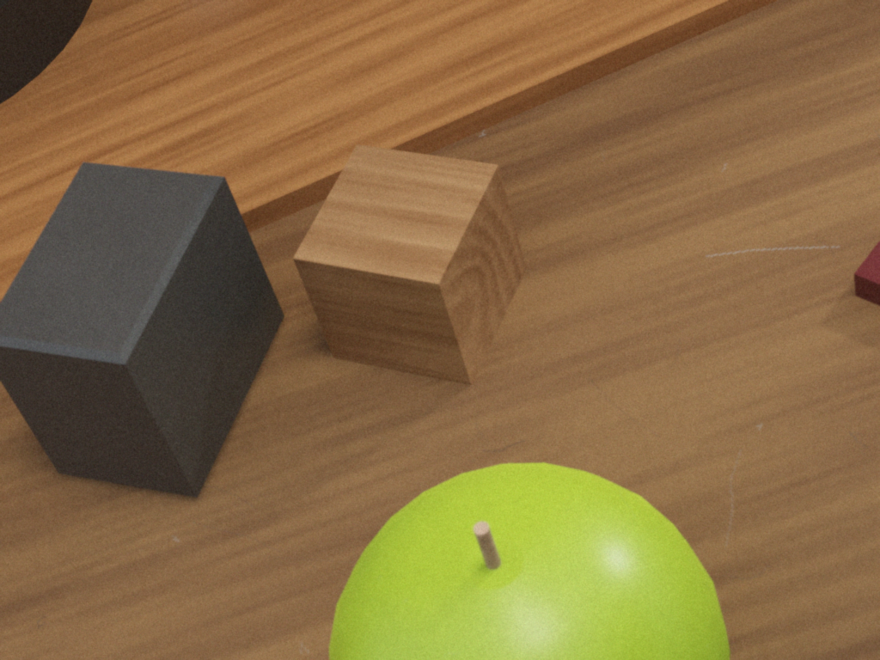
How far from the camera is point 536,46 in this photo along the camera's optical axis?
464 mm

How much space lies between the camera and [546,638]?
295 mm

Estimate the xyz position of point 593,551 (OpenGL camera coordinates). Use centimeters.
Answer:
(2.4, -3.5, -30.4)

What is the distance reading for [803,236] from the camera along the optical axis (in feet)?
1.36

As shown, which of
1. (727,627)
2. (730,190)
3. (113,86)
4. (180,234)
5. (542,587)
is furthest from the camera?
(113,86)

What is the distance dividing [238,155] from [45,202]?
49 mm

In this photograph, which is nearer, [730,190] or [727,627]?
[727,627]

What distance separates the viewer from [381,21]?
1.581ft

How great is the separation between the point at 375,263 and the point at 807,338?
0.09 meters

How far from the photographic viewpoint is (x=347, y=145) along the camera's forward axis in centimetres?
45.6

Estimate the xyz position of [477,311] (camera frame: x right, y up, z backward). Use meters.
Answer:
(0.008, 0.004, -0.405)

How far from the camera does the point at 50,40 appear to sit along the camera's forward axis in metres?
0.50

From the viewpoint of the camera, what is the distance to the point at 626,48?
458mm

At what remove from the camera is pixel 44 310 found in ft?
1.25

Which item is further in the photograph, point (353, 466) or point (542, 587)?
point (353, 466)

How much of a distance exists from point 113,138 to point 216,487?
0.367 ft

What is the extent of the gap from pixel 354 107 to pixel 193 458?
0.353 feet
